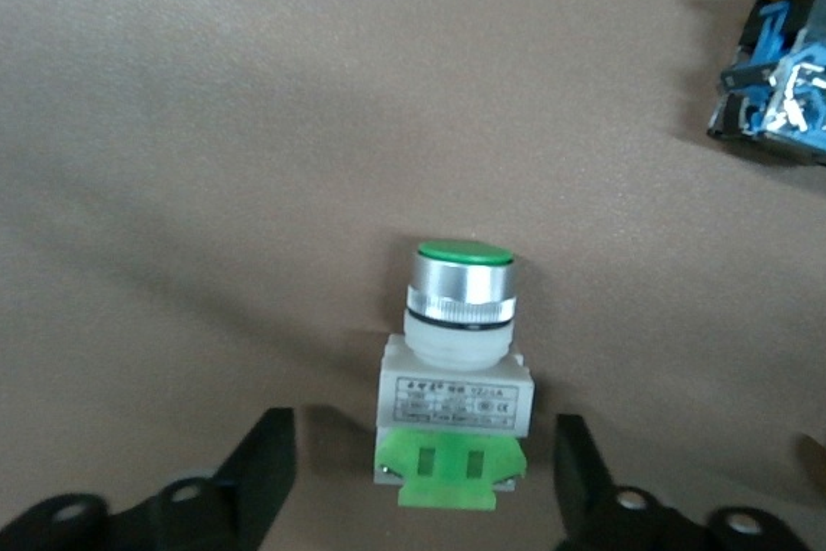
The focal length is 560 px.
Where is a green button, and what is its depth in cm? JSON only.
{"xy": [447, 251], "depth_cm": 13.8}
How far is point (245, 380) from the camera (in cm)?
15.7
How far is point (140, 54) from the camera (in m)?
0.144
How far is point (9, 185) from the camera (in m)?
0.147
